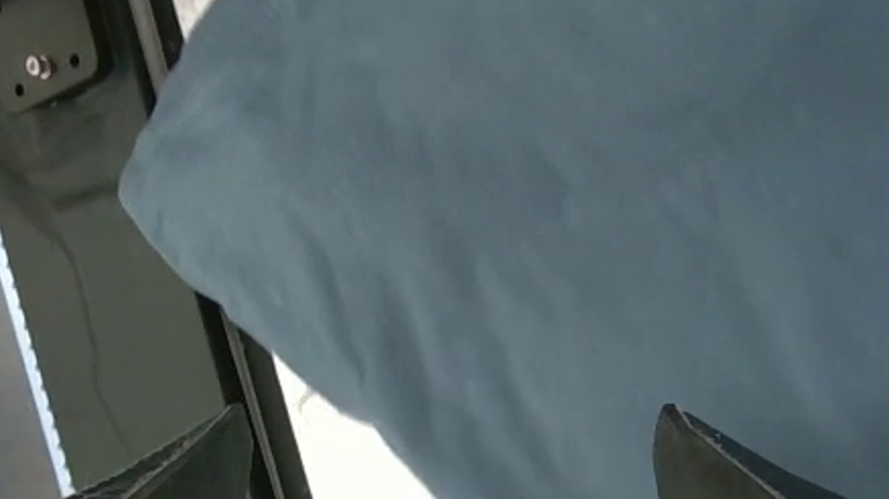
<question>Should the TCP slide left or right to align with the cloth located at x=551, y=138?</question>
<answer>Right</answer>
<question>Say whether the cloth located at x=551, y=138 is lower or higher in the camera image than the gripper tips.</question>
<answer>Higher</answer>
